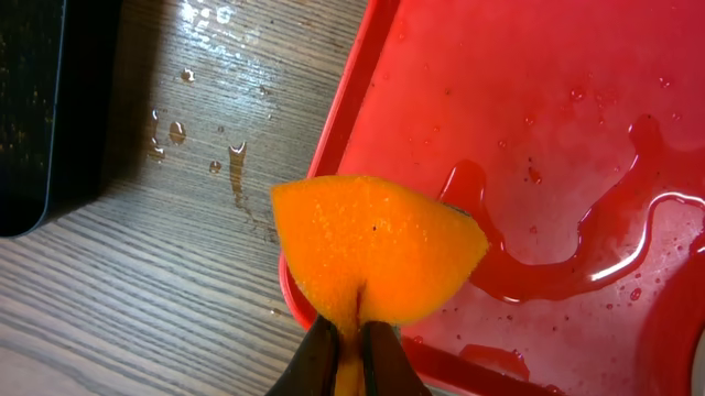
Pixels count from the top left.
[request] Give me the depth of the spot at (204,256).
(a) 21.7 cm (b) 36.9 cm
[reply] a
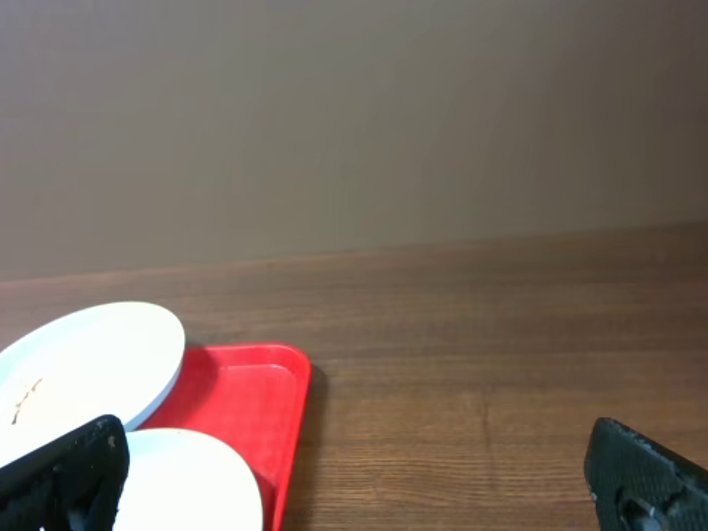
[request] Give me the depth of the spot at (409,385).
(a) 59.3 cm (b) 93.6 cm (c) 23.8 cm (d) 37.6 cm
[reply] d
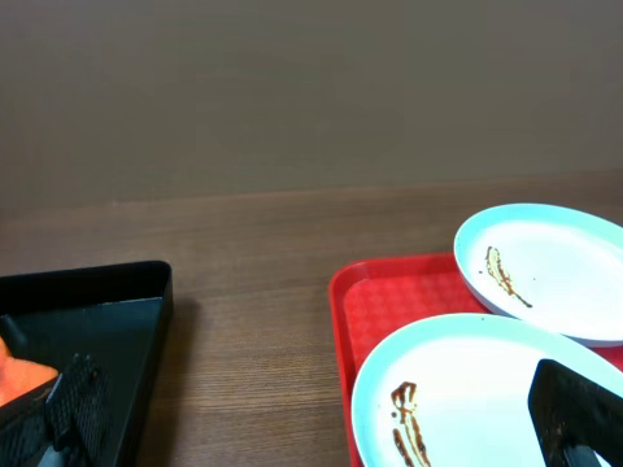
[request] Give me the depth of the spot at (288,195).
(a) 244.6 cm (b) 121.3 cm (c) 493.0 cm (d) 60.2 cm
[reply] d
